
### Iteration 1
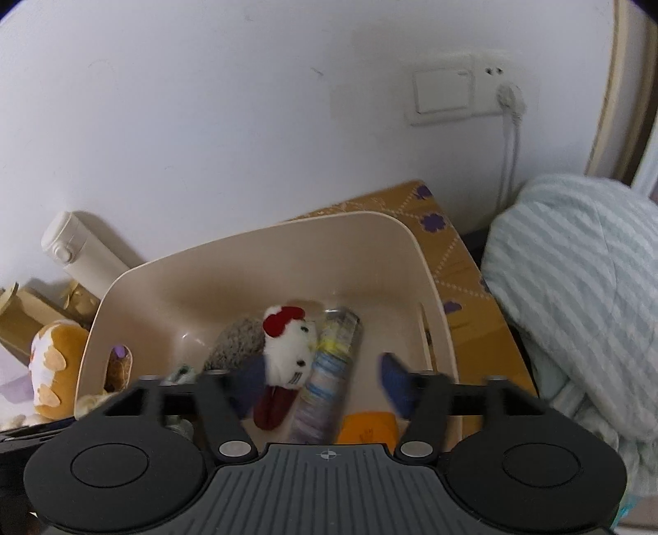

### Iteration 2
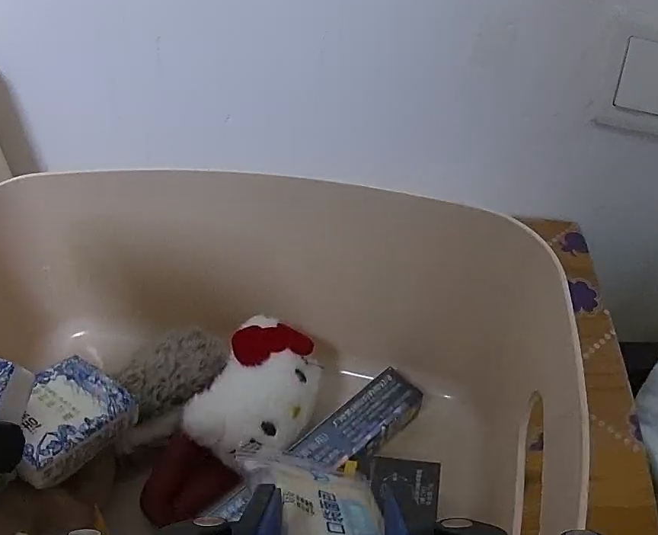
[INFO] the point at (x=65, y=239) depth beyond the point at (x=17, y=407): 9 cm.
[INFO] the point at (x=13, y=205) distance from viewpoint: 28 cm.
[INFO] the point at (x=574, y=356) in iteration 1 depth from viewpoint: 22 cm.
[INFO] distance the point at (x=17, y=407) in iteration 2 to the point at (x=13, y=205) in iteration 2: 13 cm.
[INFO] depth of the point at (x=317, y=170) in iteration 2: 41 cm.
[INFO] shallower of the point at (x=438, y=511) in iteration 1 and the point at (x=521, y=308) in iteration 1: The point at (x=438, y=511) in iteration 1.
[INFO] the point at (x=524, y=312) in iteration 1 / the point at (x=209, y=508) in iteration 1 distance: 31 cm.
